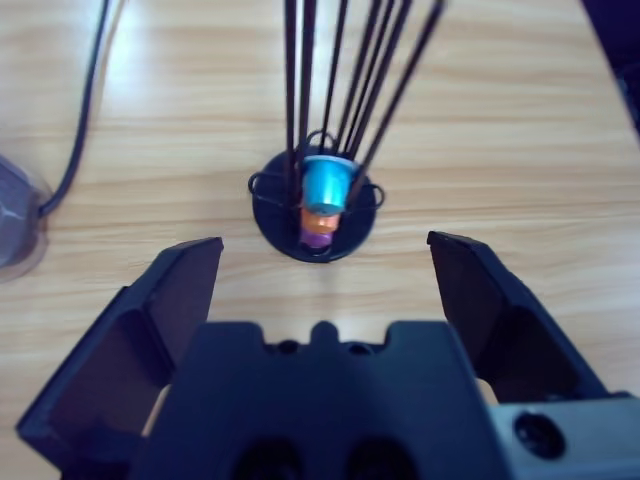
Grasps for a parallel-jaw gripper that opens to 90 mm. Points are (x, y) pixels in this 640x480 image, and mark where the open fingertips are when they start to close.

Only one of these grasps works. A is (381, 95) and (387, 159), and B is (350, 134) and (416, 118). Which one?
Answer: B

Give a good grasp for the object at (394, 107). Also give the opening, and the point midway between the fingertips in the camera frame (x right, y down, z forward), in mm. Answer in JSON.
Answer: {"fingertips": [[374, 107], [404, 121]], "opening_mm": 29, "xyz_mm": [55, -124, 265]}

